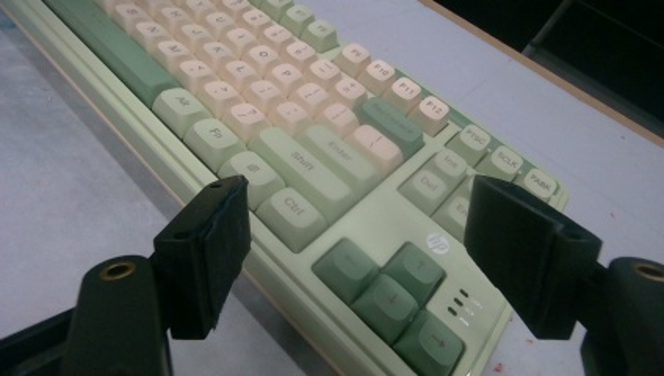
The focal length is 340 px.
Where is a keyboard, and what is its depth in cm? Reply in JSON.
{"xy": [230, 86], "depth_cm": 16.2}
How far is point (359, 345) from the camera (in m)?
0.111
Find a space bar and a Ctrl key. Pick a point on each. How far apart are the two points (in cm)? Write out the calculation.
Space bar: at (122, 55), depth ≈ 15.7 cm
Ctrl key: at (287, 213), depth ≈ 12.6 cm
Difference in the image plane ≈ 10.8 cm
Depth difference = 15.7 − 12.6 = 3.1 cm
Total distance = √(difference in the image plane² + depth difference²) = √(10.8² + 3.1²) = 11.2 cm
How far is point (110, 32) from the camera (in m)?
0.165
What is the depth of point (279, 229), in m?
0.127
